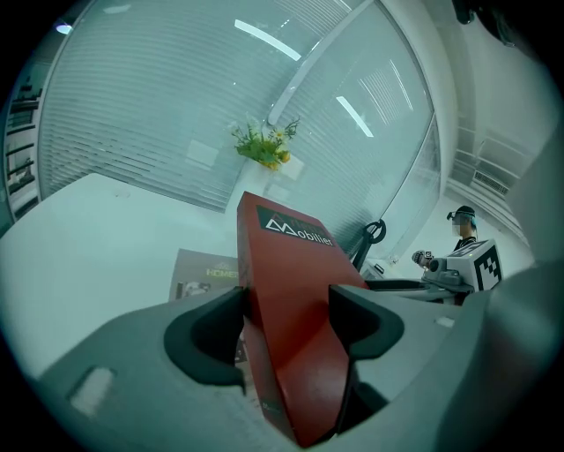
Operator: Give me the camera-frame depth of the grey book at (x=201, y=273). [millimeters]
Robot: Maybe 205 millimeters.
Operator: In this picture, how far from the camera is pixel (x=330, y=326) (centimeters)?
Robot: That's 8.0 centimeters.
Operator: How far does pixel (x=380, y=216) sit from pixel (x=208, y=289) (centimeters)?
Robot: Roughly 122.8 centimeters.
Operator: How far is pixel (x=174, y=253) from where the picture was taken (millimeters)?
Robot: The depth is 247 millimeters.
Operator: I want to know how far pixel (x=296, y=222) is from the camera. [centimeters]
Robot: Pixel (x=296, y=222) sits about 14.6 centimeters away.
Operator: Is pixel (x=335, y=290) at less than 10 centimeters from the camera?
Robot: yes
